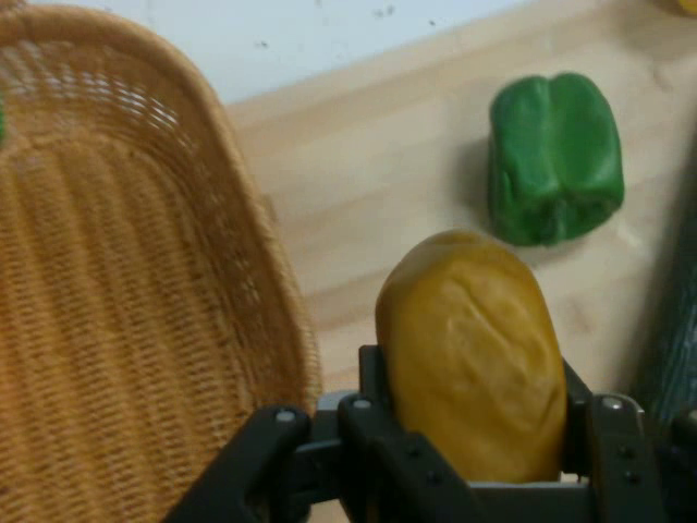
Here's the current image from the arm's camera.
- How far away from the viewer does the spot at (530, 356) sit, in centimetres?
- 14.3 cm.
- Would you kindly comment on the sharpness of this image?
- Slightly soft and blurry
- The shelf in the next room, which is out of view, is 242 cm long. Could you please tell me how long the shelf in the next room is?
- The shelf in the next room is 242 cm long.
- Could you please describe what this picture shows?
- A black gripper holds a wrinkled yellow-brown, potato-like object above a light wooden surface, with a woven basket on the left and a green bell pepper nearby.
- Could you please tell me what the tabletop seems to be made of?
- Light-coloured wood
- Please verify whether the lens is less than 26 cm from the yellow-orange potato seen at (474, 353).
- Yes.
